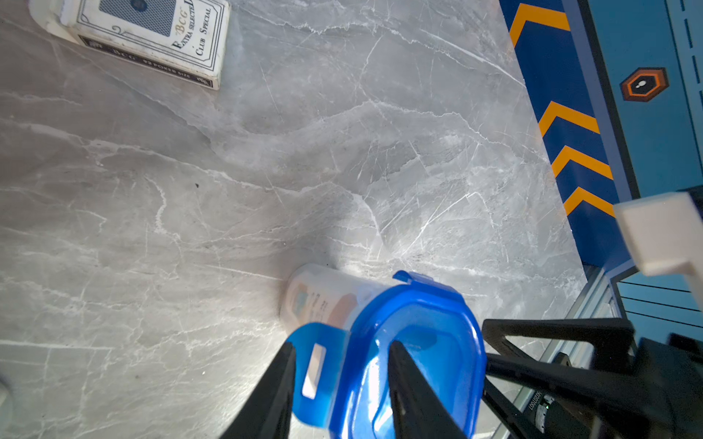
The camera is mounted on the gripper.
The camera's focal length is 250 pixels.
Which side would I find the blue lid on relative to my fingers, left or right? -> right
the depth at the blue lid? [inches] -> 4.2
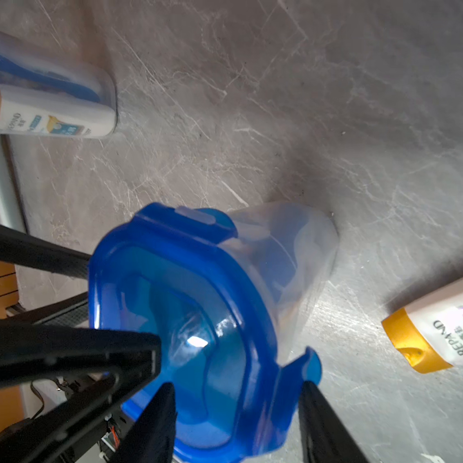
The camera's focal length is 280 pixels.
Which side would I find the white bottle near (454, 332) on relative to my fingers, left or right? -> right
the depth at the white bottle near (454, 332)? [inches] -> 6.2
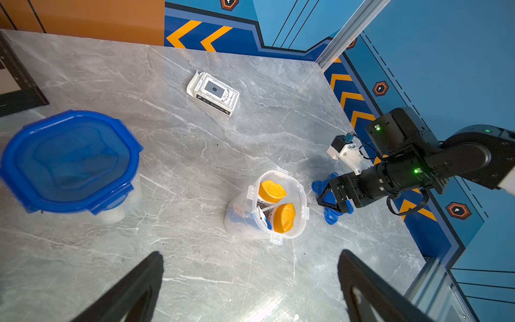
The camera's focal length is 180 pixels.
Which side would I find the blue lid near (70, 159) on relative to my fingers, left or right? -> left
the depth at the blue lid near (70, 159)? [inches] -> 5.8
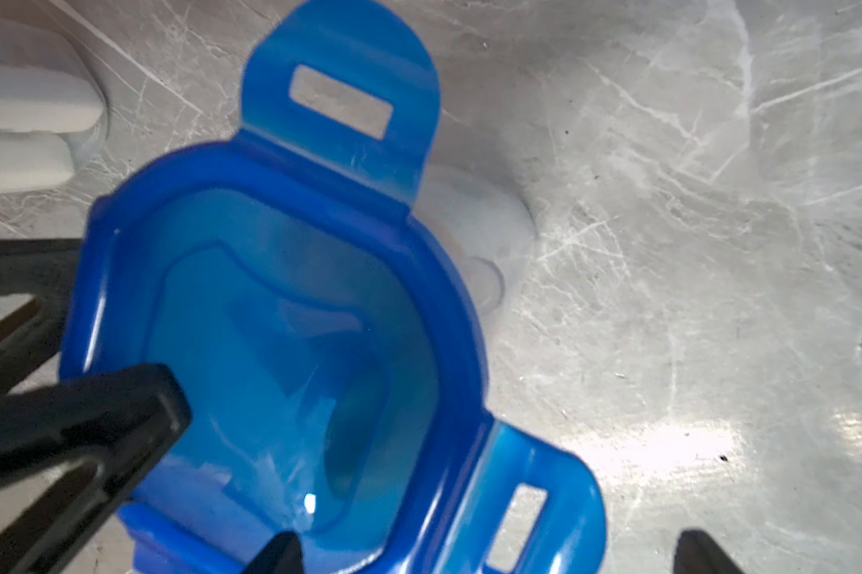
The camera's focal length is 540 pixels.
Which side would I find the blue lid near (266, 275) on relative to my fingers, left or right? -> left
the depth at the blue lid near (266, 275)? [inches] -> 3.9
